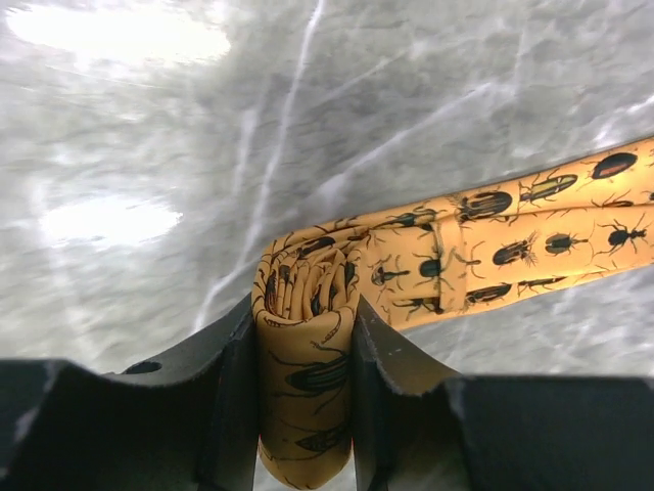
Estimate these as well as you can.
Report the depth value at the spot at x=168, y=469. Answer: 6.0 cm from the camera.
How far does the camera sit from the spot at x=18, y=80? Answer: Maybe 13.3 cm.
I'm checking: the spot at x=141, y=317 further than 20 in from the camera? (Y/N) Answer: N
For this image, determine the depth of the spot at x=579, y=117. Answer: That's 18.3 cm.
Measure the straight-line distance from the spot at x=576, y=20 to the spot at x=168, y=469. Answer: 21.2 cm or so.
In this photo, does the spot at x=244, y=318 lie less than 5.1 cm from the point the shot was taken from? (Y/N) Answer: N
